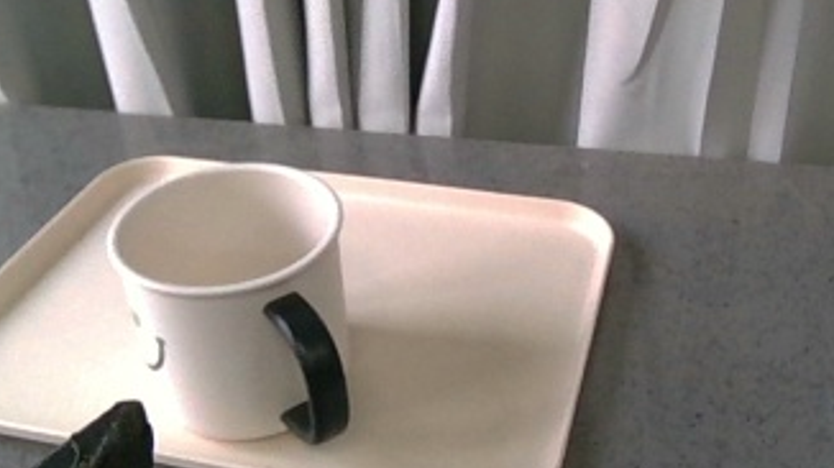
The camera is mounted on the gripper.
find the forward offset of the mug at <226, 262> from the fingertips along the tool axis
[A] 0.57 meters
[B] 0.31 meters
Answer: [B]
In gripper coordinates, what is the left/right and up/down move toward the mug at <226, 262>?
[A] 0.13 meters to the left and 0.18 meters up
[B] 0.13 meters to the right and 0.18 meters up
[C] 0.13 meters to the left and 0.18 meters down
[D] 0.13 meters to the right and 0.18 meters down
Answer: [C]
